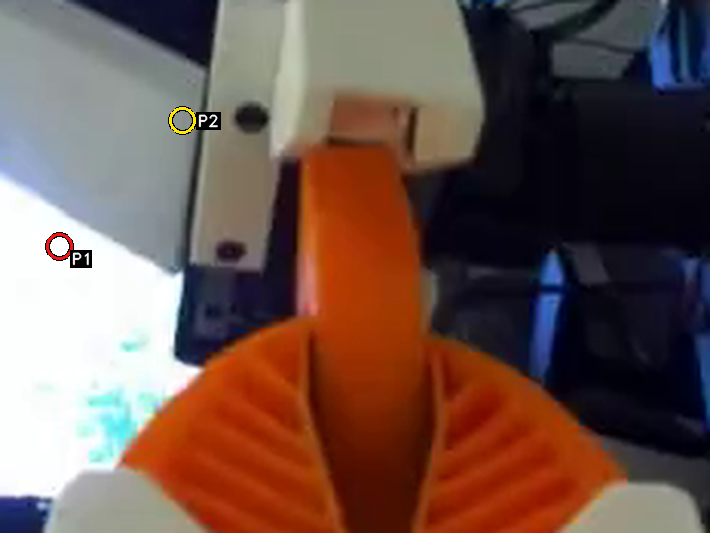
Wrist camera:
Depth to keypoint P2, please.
0.285 metres
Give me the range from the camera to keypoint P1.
2.628 metres
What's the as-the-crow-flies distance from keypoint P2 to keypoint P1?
2.433 metres
